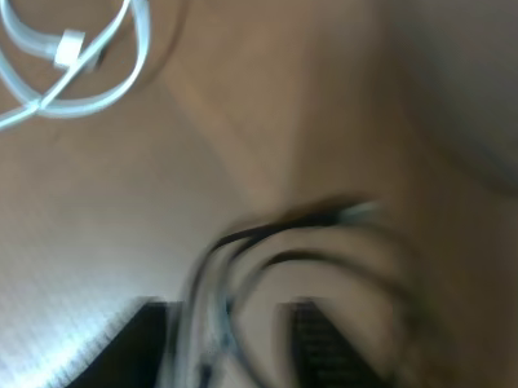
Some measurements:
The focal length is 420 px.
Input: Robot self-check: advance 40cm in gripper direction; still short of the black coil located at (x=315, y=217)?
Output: nope
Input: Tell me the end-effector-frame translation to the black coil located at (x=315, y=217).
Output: 55mm to the right / 72mm down / 157mm forward
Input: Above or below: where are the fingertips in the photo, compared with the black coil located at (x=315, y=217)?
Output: below
